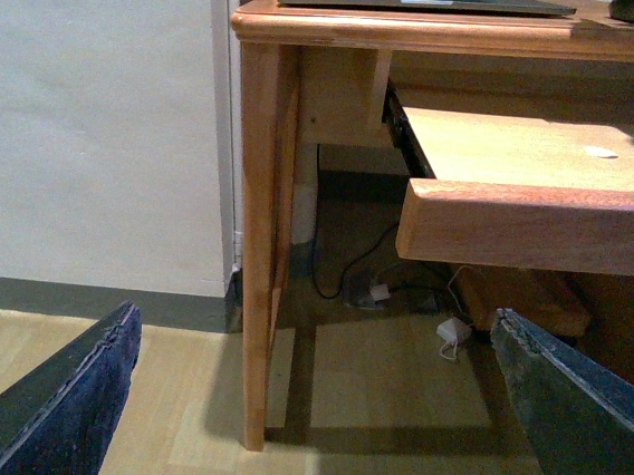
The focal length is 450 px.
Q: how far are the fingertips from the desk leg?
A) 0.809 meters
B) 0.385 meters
B
